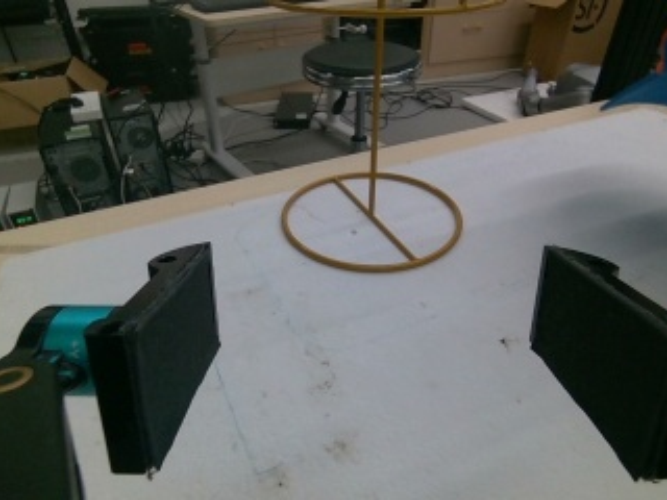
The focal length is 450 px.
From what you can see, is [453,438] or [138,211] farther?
[138,211]

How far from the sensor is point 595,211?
416mm

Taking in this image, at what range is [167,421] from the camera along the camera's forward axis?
7.6 cm

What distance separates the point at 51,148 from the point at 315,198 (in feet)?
3.917

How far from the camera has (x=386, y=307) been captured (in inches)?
12.53

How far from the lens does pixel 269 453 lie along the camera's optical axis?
0.762ft

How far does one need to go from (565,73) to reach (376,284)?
235.5 centimetres

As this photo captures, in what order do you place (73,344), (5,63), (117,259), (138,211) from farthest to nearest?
(5,63) → (138,211) → (117,259) → (73,344)

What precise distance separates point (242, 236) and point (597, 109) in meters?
0.554

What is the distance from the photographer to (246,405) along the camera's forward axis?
10.07 inches

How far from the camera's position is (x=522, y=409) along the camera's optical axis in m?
0.251

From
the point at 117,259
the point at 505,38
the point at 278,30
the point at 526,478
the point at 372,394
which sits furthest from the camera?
the point at 505,38

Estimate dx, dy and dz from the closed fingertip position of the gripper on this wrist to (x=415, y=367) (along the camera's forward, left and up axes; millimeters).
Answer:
(161, -41, -64)

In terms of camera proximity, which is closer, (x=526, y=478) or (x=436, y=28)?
(x=526, y=478)

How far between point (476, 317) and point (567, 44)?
115.01 inches

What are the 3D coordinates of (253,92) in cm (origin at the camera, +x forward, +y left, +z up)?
(257.3, 45.7, 89.6)

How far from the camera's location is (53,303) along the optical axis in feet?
1.069

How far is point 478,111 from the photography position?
8.092 ft

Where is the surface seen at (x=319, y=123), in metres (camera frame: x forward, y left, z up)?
(2.232, 0.067, 0.622)

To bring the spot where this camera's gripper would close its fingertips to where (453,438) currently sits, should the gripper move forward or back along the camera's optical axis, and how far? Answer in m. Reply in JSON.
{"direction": "forward", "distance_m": 0.124}

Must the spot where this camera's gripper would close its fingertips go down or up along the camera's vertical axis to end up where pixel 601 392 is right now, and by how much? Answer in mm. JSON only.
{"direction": "down", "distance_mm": 18}

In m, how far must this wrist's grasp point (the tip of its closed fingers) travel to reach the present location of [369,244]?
0.265

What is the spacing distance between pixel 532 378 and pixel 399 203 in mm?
210

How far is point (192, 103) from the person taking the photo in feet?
8.587

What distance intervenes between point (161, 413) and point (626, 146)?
607mm

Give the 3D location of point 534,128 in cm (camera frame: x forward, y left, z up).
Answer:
(59.3, -26.4, 16.0)

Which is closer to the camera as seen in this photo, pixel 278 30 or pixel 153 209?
pixel 153 209
